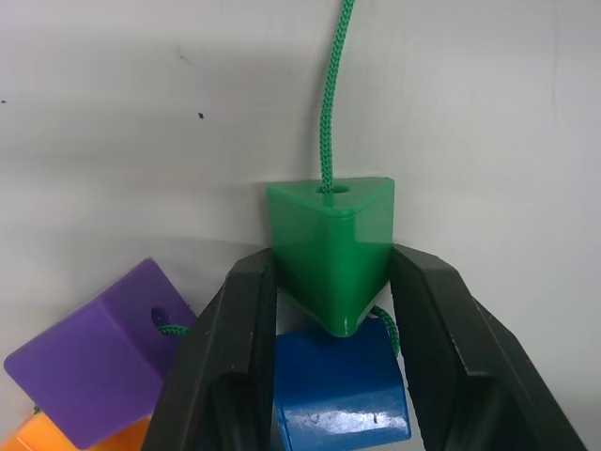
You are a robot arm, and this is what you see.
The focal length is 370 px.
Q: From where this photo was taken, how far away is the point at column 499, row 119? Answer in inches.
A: 4.0 in
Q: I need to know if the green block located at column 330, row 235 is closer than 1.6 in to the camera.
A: No
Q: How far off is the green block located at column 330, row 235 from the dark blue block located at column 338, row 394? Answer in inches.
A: 1.6 in
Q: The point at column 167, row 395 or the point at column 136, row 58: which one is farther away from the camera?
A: The point at column 136, row 58
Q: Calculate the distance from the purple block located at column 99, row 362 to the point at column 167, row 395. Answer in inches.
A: 1.6 in
